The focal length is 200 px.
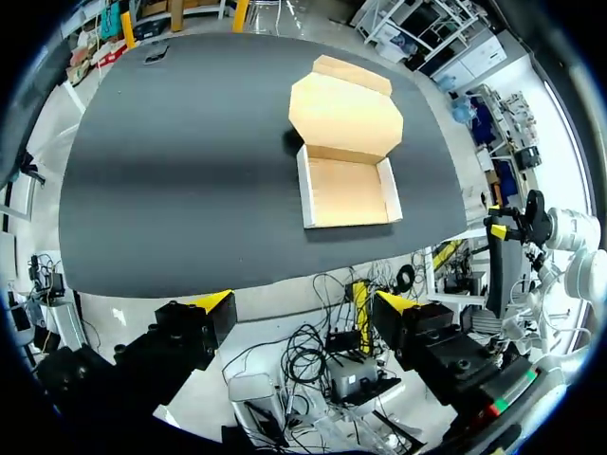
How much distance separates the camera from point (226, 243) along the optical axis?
29.3cm

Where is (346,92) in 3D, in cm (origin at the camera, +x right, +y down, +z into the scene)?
(7.7, -24.2, 31.0)

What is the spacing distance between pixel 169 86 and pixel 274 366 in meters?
1.217

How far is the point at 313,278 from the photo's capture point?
1099mm

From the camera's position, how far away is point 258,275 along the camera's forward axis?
30.2cm

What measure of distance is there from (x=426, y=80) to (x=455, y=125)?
100.3 centimetres

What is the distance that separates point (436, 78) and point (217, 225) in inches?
175.91

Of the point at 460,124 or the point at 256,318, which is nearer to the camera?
the point at 256,318

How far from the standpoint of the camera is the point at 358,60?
518 millimetres

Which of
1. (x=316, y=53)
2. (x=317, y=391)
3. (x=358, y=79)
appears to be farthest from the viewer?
(x=317, y=391)

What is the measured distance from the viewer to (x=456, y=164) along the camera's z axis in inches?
82.57

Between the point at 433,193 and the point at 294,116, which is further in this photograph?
the point at 433,193

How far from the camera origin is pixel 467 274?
156.3cm

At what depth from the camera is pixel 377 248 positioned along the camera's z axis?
1.274ft

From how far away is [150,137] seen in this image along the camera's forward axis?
0.871ft

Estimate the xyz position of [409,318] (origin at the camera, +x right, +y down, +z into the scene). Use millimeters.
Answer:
(43, 39, 67)

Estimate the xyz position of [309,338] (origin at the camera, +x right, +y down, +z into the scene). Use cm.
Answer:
(2.4, 62.2, 94.1)

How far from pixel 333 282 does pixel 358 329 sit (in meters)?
0.348

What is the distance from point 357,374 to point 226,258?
939 millimetres

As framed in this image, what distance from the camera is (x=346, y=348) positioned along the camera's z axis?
0.988 meters

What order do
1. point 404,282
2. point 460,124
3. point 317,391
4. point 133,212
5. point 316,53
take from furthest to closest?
1. point 460,124
2. point 404,282
3. point 317,391
4. point 316,53
5. point 133,212

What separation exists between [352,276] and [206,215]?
1.080m
